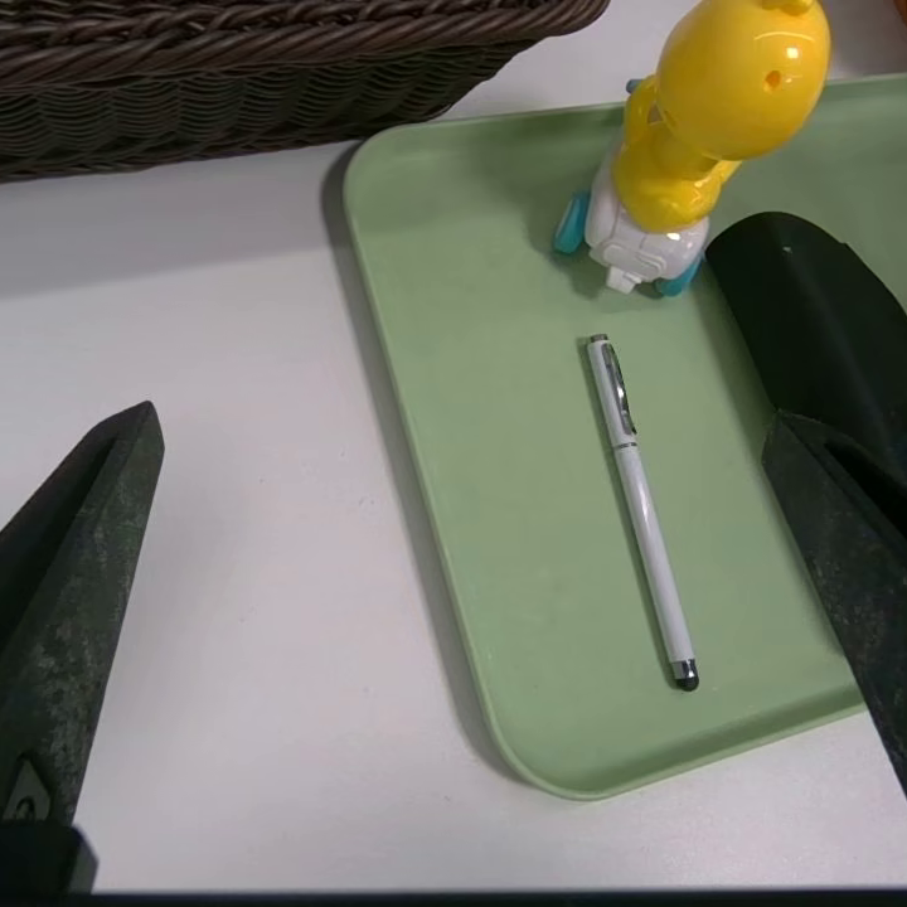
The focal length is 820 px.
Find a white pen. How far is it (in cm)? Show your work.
Location: (604, 360)
Endpoints: (596, 335), (688, 690)
Apparent span = √((688 − 596)² + (690 − 335)²) = 367 px
Actual span ≈ 13.8 cm
Distance from the camera = focal length × actual span / apparent span = 820 × 13.8 / 367 = 30.8 cm
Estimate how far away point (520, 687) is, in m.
0.284
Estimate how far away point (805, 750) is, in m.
0.297
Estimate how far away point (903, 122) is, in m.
0.398
